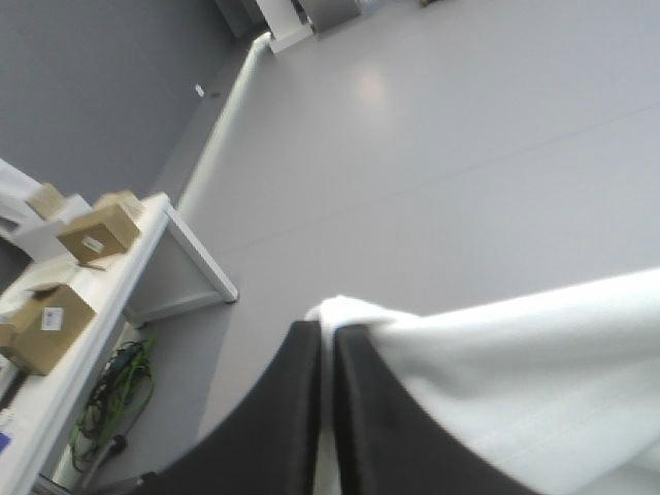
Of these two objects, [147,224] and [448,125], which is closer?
[147,224]

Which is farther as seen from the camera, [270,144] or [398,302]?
[270,144]

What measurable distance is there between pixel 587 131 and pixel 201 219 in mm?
2099

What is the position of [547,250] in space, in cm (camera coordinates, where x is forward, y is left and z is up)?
(163.0, -70.1, -8.9)

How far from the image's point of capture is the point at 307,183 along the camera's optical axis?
9.110ft

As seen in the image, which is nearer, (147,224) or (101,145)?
(147,224)

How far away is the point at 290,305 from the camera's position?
2.061 m

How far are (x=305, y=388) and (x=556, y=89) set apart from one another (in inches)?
101.75

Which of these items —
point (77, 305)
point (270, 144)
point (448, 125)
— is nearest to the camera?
point (77, 305)

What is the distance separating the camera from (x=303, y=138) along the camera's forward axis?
129.78 inches

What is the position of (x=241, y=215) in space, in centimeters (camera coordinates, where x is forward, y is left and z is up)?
(287.4, 47.7, 4.0)

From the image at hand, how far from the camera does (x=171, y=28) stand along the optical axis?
4.601 m

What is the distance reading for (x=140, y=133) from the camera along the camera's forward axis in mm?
3623

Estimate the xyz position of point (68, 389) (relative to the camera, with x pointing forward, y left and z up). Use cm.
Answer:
(137.7, 68.9, -44.8)

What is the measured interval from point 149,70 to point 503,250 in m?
3.270

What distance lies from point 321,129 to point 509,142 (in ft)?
4.568

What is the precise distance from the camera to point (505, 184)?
6.495 ft

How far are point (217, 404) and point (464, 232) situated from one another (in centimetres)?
110.8

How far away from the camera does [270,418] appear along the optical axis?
0.077 meters

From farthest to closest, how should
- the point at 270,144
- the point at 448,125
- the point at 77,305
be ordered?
the point at 270,144 → the point at 448,125 → the point at 77,305

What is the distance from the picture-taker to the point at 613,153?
1.845 m

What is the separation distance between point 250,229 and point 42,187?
3.317 ft

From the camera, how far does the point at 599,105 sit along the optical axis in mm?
2109
